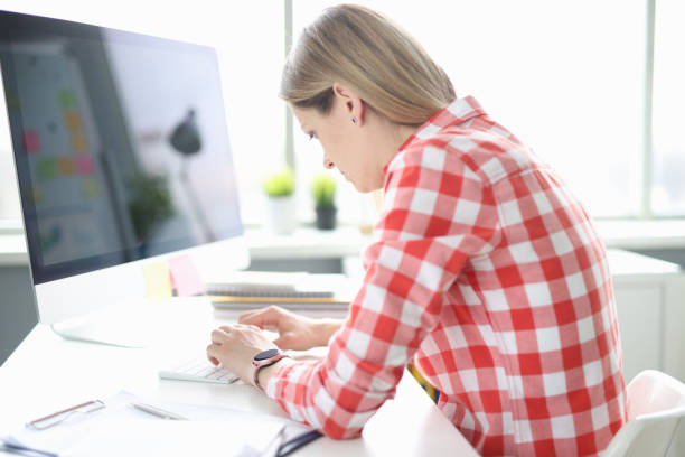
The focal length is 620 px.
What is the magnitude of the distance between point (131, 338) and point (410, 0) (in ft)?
5.50

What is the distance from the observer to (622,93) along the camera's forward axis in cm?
244

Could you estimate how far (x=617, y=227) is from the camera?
232 cm

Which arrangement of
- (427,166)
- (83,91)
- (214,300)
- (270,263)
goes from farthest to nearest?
(270,263) → (214,300) → (83,91) → (427,166)

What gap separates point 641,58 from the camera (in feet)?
7.93

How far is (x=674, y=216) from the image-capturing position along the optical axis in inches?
98.6

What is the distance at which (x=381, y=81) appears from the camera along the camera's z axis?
820 mm

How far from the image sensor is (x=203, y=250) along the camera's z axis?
130 centimetres

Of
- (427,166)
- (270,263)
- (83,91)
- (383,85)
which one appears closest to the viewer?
(427,166)

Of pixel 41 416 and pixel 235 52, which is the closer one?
pixel 41 416

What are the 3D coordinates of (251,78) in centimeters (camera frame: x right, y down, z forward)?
(-34, -56, 232)

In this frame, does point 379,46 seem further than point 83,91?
No

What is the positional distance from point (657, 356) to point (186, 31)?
1.88m

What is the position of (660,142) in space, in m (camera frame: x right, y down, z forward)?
(1.26, -0.34, 2.48)

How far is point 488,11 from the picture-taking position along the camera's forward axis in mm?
2312

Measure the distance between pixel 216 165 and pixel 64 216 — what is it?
1.40 feet

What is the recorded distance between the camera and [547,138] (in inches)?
95.5

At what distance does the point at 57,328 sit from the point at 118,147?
37 cm

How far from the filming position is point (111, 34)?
108cm

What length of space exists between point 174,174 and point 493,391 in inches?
29.2

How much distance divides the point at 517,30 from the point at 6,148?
1909mm

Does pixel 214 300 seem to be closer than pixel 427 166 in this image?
No

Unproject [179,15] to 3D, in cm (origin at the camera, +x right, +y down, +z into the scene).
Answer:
(-58, -76, 224)
